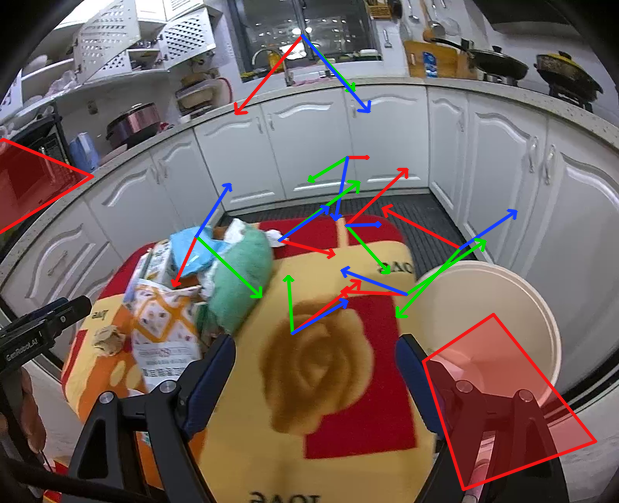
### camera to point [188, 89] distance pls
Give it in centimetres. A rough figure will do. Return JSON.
{"value_cm": 118}

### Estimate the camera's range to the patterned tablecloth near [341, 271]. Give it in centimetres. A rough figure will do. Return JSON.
{"value_cm": 28}

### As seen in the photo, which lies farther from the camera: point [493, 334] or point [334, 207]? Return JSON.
{"value": "point [334, 207]"}

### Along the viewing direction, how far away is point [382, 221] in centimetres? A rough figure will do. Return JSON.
{"value_cm": 35}

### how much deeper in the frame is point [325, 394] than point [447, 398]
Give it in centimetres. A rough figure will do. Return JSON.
{"value_cm": 12}

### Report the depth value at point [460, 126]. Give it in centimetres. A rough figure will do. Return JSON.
{"value_cm": 71}

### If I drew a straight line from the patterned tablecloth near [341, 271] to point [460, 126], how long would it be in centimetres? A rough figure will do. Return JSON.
{"value_cm": 96}

